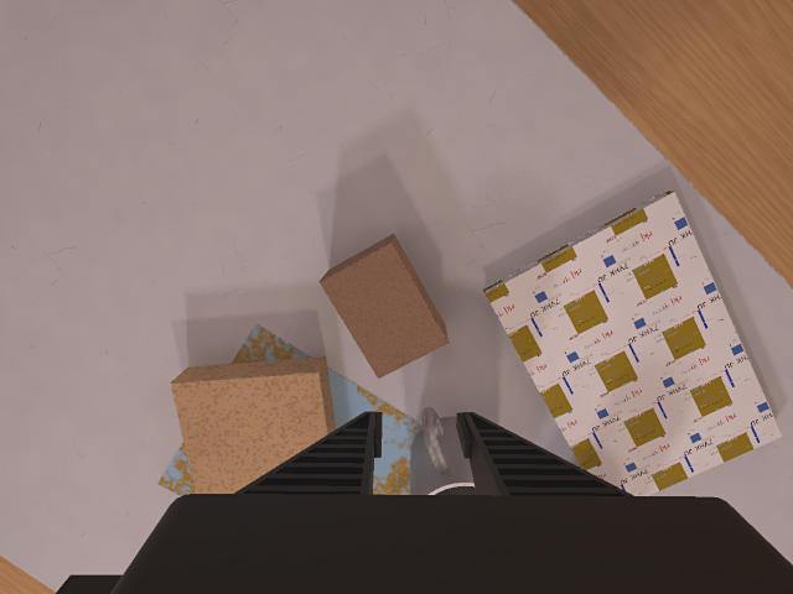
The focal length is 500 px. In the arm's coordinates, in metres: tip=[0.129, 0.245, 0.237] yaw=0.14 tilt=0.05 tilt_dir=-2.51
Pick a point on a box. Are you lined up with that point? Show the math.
Box: pixel (385, 306)
Going straight down, the gripper lands at: (415, 259)
Gap right in the picture ≈ -0.023 m
Gap up in the picture ≈ -0.029 m
Picture right, in the arm's axes = (cos(yaw), sin(yaw)) = (cos(0.14), sin(0.14)) = (0.990, 0.140)
Picture up, in the arm's axes = (-sin(yaw), cos(yaw)) = (-0.140, 0.990)
Move = gap right × picture right + gap up × picture up = -0.023 × (0.990, 0.140) + (-0.029) × (-0.140, 0.990) = (-0.019, -0.032) m
Target = tip + move = (0.129, 0.245) + (-0.019, -0.032) = (0.110, 0.213) m
Distance to move = √((-0.019)² + (-0.032)²) = 0.037 m
Lined up (within 0.02 m)? 0.037 ≥ 0.02, so no
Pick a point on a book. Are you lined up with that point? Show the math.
Book: pixel (636, 350)
Going straight down, the gripper lands at: (415, 259)
Gap right in the picture ≈ 0.190 m
Gap up in the picture ≈ -0.073 m
Picture right, in the arm's axes = (cos(yaw), sin(yaw)) = (cos(0.14), sin(0.14)) = (0.990, 0.140)
Picture up, in the arm's axes = (-sin(yaw), cos(yaw)) = (-0.140, 0.990)
Move = gap right × picture right + gap up × picture up = 0.190 × (0.990, 0.140) + (-0.073) × (-0.140, 0.990) = (0.198, -0.046) m
Target = tip + move = (0.129, 0.245) + (0.198, -0.046) = (0.327, 0.199) m
Distance to move = √(0.198² + (-0.046)²) = 0.203 m
Lined up (within 0.02 m)? 0.203 ≥ 0.02, so no
